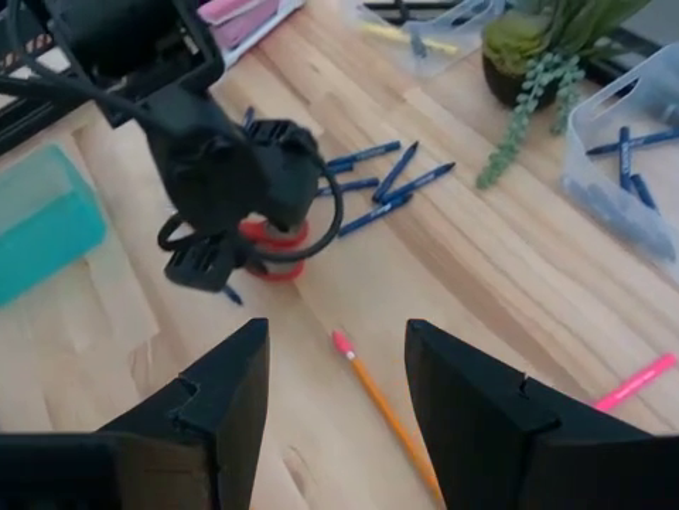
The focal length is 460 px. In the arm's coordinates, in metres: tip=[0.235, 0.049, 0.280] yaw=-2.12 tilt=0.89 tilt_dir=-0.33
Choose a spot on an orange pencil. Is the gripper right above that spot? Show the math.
Orange pencil: at (338, 337)
Spot straight below the gripper: (411, 457)
Gap right in the image ≈ -0.053 m
Gap up in the image ≈ 0.101 m
Image right, in the arm's axes = (cos(yaw), sin(yaw)) = (cos(-2.12), sin(-2.12)) = (-0.522, -0.853)
Image up, in the arm's axes = (-sin(yaw), cos(yaw)) = (0.853, -0.522)
Move = gap right · image right + gap up · image up = -0.053 · (-0.522, -0.853) + 0.101 · (0.853, -0.522) = (0.114, -0.008) m
New position = tip + move = (0.235, 0.049) + (0.114, -0.008) = (0.349, 0.041) m
Length of the move = √(0.114² + (-0.008)²) = 0.114 m
Lined up (within 0.02 m)? 0.114 ≥ 0.02, so no
